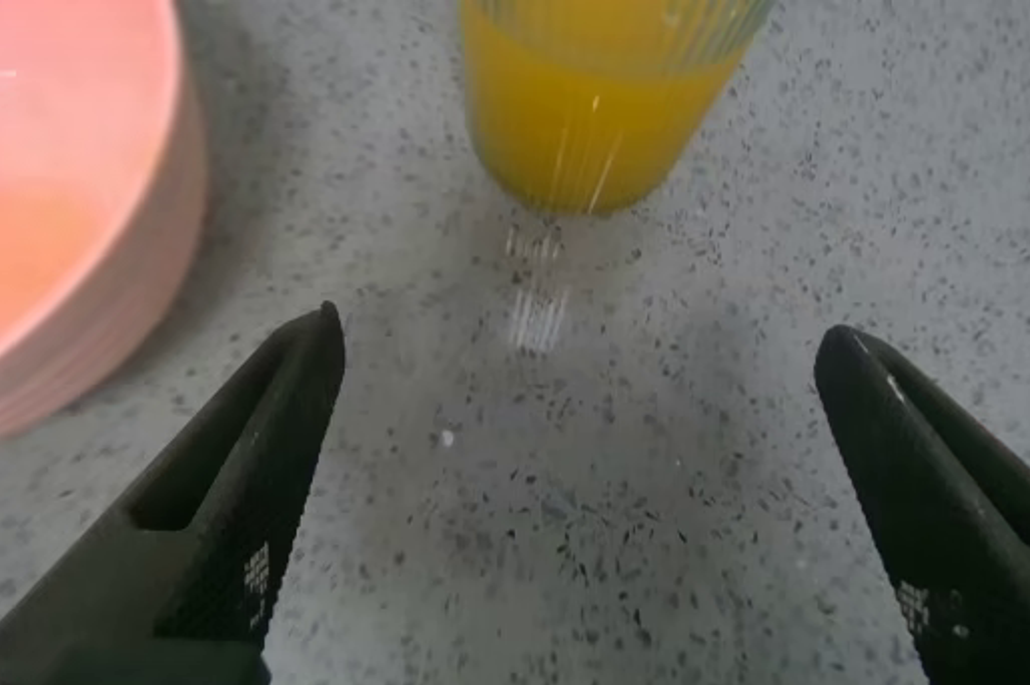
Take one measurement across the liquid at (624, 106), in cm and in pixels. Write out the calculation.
Real size ≈ 6.5 cm
Endpoints: (469, 106), (710, 106)
Size in the image = 710 − 469 = 241 px
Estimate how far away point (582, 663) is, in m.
0.165
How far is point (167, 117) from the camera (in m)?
0.121
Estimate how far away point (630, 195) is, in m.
0.198
